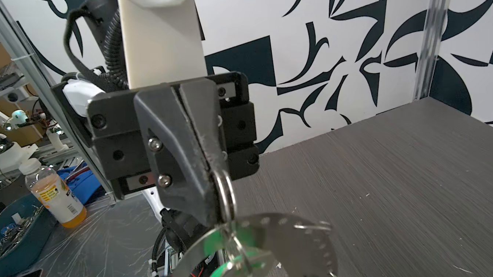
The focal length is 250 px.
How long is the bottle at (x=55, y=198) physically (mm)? 195 millimeters or so.
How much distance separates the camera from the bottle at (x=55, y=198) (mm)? Close to 626 millimeters.
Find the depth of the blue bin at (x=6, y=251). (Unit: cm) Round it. The blue bin at (x=6, y=251) sits about 60 centimeters away.
